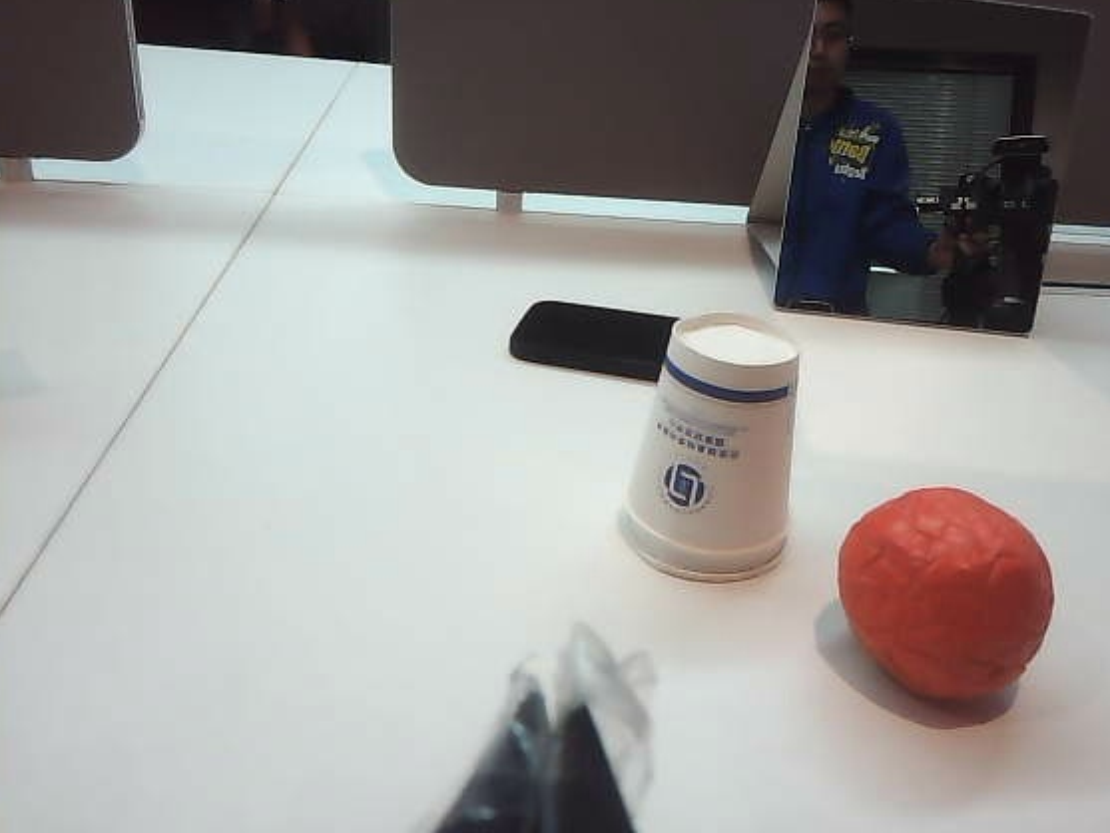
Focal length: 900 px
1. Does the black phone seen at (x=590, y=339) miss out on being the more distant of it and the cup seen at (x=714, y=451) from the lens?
no
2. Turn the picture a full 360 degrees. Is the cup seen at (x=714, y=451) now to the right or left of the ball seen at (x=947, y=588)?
left
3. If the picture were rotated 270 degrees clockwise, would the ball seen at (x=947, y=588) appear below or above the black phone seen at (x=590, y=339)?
above
